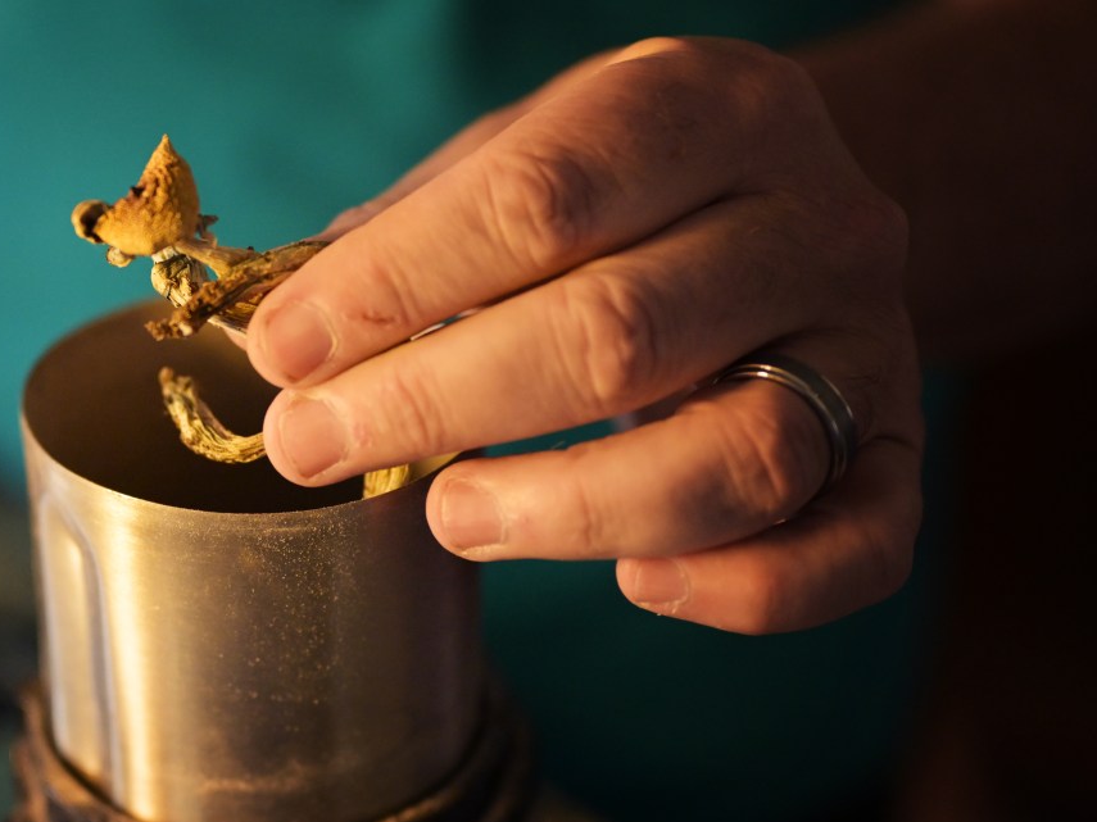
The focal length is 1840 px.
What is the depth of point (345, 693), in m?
0.270
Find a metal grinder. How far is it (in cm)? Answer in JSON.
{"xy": [241, 649], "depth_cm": 26.4}
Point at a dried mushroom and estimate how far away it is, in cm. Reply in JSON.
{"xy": [198, 289], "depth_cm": 27.3}
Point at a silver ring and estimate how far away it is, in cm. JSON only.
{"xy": [812, 396], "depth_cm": 28.6}
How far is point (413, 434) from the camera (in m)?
0.267
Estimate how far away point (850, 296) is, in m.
0.299
